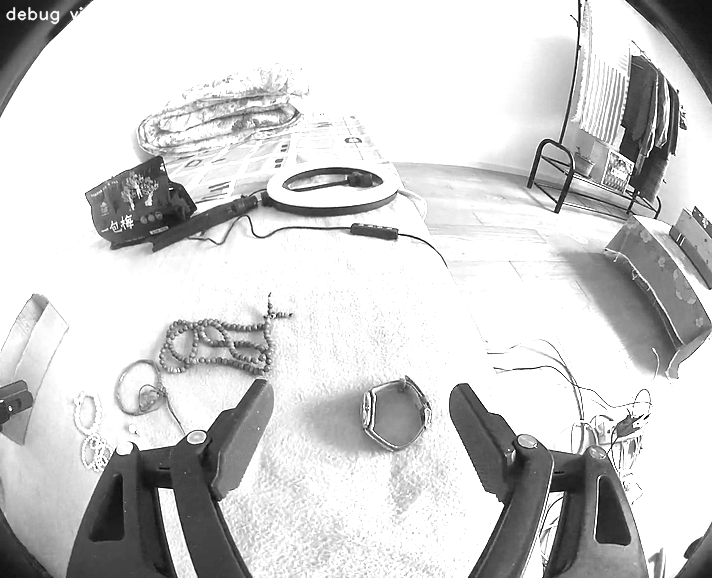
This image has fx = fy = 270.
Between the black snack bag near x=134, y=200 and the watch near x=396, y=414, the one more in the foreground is the watch.
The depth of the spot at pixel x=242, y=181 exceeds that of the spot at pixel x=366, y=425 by 0.383 metres.
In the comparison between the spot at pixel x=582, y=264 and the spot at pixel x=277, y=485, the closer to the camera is the spot at pixel x=277, y=485.
